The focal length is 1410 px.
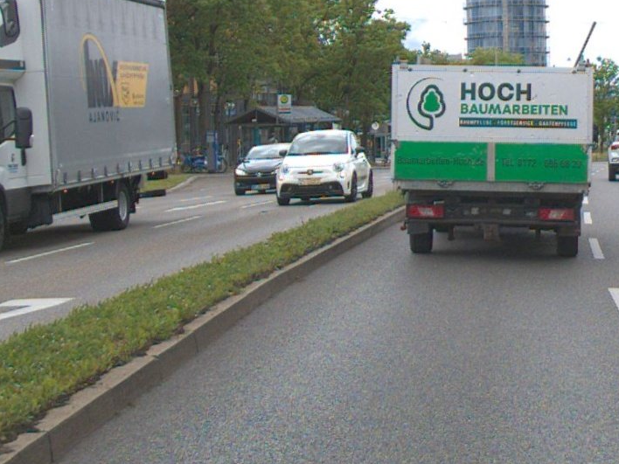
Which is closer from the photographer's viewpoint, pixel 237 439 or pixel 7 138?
pixel 237 439

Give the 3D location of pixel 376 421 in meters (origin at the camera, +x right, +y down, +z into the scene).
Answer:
(0.35, 0.93, 7.39)

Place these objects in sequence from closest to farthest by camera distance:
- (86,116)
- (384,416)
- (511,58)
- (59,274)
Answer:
(384,416)
(511,58)
(59,274)
(86,116)

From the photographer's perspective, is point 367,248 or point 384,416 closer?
point 384,416

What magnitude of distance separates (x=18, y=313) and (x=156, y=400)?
4.71m

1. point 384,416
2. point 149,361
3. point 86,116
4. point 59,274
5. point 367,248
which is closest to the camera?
point 384,416

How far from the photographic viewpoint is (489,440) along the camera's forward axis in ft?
22.6

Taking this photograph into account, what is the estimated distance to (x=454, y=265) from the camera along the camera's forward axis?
50.7 ft

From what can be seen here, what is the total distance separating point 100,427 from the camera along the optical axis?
6.98 m

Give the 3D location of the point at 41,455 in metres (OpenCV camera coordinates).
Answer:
(-1.11, 0.89, 6.19)

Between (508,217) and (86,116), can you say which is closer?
(508,217)

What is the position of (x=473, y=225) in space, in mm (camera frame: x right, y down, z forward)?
(1758, -70, 15129)

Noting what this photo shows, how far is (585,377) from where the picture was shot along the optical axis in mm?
8680

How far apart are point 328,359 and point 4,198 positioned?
33.6 ft

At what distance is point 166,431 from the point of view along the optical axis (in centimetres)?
718

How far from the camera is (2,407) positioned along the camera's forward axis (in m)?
6.84

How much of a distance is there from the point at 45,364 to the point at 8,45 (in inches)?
466

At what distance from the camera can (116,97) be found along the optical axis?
22247 mm

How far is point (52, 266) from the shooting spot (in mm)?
16821

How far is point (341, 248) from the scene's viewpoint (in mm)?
16036

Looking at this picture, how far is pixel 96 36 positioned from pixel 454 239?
7.80 metres

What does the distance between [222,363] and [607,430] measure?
289 centimetres

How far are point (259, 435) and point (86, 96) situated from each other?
14.7m
